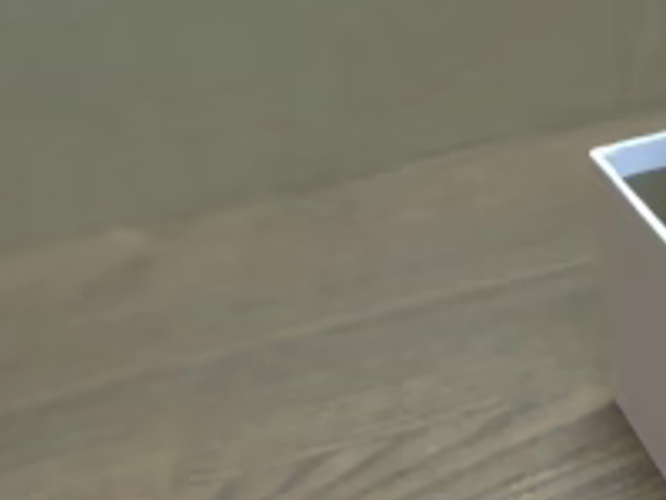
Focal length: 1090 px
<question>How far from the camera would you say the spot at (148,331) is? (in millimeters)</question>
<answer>Roughly 521 millimeters from the viewpoint.</answer>
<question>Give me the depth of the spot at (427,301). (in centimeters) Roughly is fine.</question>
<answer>49 centimeters.</answer>
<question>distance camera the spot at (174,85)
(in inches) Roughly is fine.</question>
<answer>It's about 24 inches away.</answer>
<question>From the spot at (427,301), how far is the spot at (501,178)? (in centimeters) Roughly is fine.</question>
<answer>They're about 13 centimeters apart.</answer>
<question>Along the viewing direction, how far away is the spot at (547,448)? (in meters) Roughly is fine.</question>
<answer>The spot at (547,448) sits about 0.38 meters away.</answer>
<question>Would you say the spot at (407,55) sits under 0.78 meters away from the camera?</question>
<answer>yes</answer>
